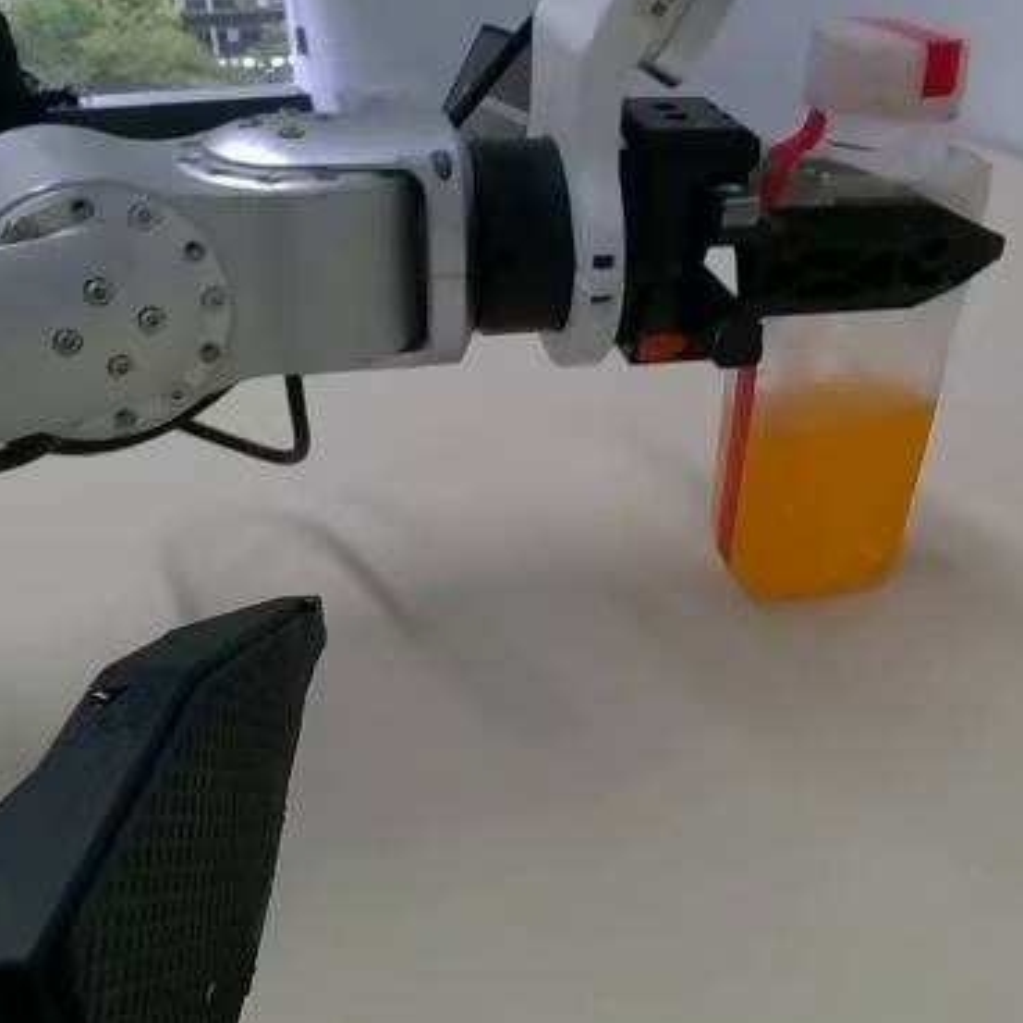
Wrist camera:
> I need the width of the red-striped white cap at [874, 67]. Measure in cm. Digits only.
2.7
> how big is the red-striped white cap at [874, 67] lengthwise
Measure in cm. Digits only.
4.2
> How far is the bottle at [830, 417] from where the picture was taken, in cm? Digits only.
32.4
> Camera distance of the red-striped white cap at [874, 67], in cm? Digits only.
29.0
